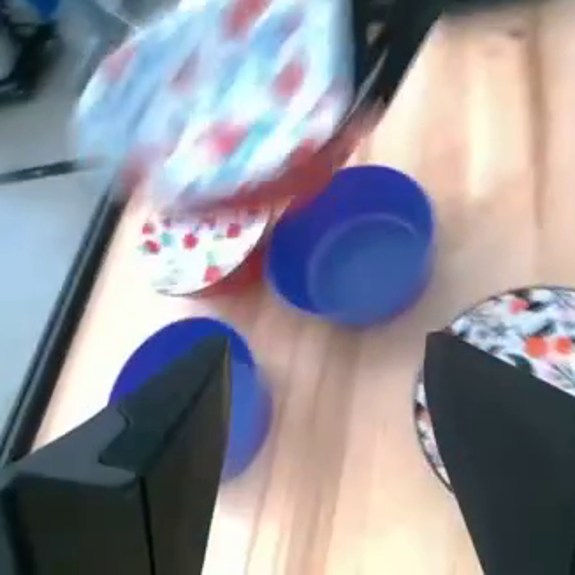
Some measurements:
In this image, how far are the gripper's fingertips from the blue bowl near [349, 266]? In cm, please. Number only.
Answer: 31.7
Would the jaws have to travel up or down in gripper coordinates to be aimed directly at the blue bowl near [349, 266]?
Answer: down
